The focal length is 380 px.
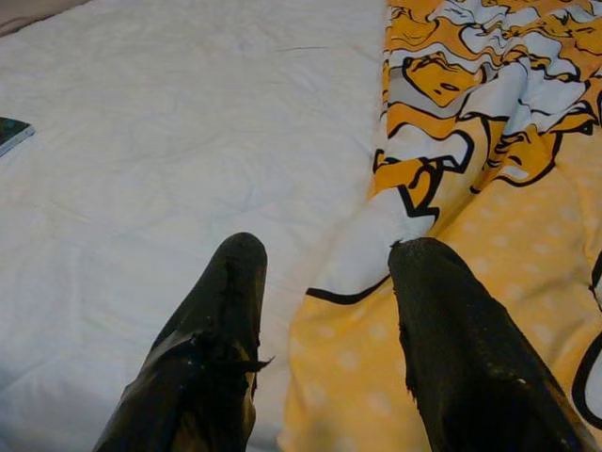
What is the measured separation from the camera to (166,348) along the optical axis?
0.208 feet

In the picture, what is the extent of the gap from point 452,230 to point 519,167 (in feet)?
0.386

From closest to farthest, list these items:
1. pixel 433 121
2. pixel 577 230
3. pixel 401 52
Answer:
1. pixel 577 230
2. pixel 433 121
3. pixel 401 52

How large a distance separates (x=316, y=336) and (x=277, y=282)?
0.072 meters

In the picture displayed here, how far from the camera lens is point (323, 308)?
23.0 centimetres

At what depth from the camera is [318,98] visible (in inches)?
19.23

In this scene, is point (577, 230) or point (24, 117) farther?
point (24, 117)

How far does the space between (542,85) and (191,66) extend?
0.482m

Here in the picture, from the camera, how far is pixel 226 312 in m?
0.070

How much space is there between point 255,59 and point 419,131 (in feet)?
1.071

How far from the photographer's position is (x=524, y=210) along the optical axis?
0.288 meters

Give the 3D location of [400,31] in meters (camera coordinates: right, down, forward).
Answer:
(0.163, -0.315, 0.621)

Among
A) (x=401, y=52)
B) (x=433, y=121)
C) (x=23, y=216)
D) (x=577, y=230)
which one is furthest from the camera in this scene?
(x=401, y=52)

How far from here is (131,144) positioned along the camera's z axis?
42.7 centimetres

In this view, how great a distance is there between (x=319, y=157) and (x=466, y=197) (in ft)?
0.496

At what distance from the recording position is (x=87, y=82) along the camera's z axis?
21.70 inches

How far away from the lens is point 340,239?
0.277m

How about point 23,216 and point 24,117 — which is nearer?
point 23,216

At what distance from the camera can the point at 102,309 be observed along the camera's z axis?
0.893 feet

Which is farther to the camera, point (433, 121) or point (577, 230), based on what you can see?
point (433, 121)

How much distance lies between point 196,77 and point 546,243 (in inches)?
19.26

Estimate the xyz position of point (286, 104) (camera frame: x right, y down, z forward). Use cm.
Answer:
(-1.8, -15.0, 48.0)

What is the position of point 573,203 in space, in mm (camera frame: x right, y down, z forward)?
(216, -16, 300)
